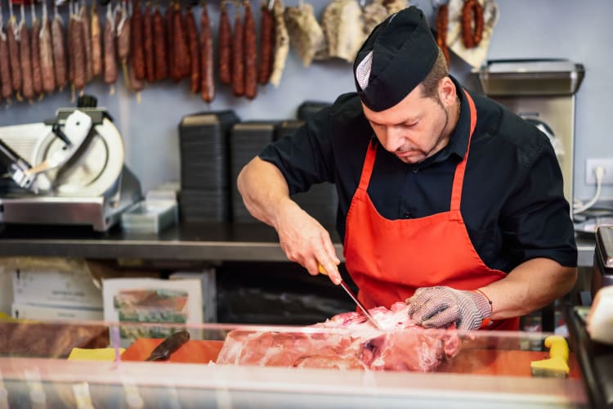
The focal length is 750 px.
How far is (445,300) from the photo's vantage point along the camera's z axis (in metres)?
1.73

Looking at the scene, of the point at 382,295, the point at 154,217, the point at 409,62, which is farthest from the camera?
the point at 154,217

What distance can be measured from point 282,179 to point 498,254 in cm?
70

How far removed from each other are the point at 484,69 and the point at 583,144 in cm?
74

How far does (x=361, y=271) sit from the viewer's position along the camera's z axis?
224 centimetres

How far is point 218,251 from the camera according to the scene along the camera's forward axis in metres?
3.45

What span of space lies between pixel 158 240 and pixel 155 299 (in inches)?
12.2

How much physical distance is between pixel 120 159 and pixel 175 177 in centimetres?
73

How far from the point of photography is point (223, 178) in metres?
3.88

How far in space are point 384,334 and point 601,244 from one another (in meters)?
0.51

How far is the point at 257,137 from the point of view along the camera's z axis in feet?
12.4

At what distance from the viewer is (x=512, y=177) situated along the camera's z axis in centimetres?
203

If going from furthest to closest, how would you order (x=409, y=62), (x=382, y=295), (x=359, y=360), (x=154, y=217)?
(x=154, y=217), (x=382, y=295), (x=409, y=62), (x=359, y=360)

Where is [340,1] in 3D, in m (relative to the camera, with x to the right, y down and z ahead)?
(0.17, -1.04, 3.80)

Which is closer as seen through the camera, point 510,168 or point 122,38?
point 510,168

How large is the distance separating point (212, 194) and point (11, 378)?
8.74ft

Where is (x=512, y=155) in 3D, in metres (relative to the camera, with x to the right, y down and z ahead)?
(0.57, -0.14, 2.05)

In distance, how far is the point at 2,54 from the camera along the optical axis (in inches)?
161

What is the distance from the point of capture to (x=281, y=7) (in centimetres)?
394

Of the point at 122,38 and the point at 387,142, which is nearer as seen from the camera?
the point at 387,142

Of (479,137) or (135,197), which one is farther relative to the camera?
(135,197)

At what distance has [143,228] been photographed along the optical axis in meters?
3.71

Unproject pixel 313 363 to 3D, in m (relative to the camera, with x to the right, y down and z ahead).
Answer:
(0.01, 0.30, 1.42)
